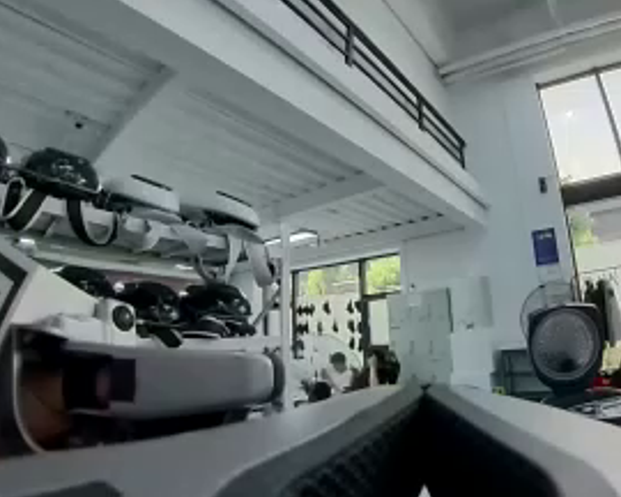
> If I'm looking through this camera, how far away is pixel (x=479, y=376)? In metres, please. Return JSON.
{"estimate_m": 3.58}
> For pixel (x=440, y=242) and pixel (x=192, y=203), whose distance to the camera is larger? Return JSON.
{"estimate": "pixel (x=440, y=242)"}
> Determine whether pixel (x=371, y=120) is positioned farther from the camera than pixel (x=502, y=83). Return JSON.
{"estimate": false}
> Estimate the distance from the camera to pixel (x=215, y=5). In metres, please. Return JSON.
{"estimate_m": 1.55}
> pixel (x=194, y=235) further than 2 m from cam
Return JSON.
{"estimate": false}
